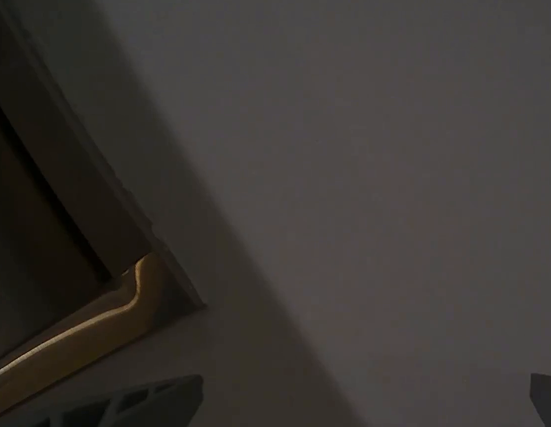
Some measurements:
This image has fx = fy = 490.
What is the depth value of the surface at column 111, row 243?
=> 174mm.
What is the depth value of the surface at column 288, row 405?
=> 179mm.
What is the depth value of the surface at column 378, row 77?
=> 139mm.
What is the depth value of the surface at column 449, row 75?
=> 134mm.
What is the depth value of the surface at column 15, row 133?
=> 173mm.
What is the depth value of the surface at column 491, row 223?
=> 141mm.
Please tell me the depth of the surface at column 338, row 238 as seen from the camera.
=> 156mm.
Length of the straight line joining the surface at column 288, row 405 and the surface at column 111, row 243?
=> 87mm.
